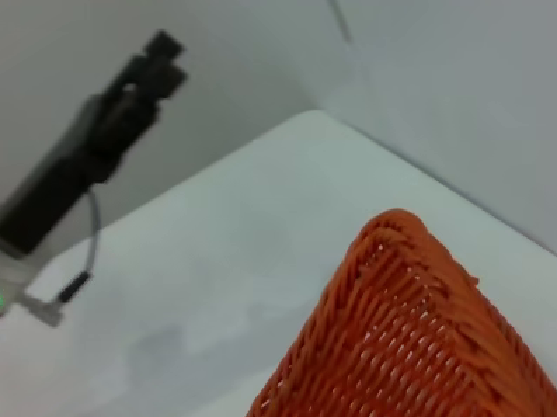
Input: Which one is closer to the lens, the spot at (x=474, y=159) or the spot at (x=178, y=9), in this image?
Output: The spot at (x=474, y=159).
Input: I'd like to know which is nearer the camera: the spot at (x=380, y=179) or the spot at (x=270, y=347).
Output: The spot at (x=270, y=347).
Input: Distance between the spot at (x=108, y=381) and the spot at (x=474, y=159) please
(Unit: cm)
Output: 34 cm.
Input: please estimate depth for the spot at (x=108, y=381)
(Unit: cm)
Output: 71 cm.
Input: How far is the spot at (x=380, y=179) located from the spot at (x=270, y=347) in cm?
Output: 20 cm.
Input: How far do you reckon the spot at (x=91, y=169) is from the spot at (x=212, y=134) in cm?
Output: 57 cm.
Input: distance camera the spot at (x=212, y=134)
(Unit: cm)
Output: 108 cm.
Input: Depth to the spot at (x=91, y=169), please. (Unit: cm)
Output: 52 cm.
